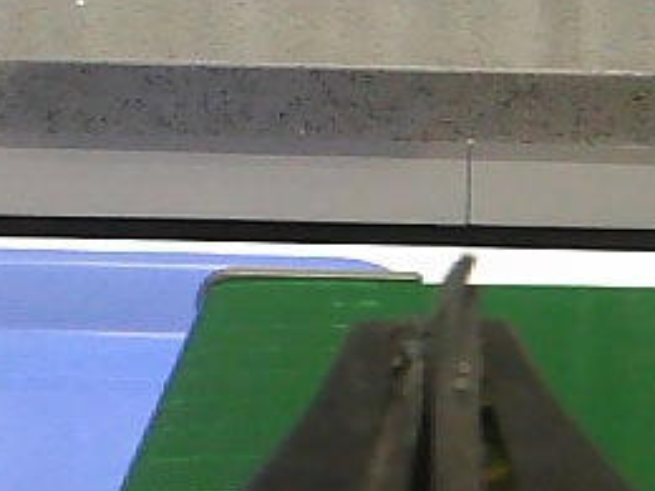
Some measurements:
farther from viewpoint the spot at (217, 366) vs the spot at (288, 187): the spot at (288, 187)
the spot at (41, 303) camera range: 55.2 cm
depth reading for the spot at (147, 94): 61.5 cm
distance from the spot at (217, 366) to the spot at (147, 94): 24.4 cm
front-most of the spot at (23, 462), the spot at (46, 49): the spot at (23, 462)
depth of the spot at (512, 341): 11.4 cm
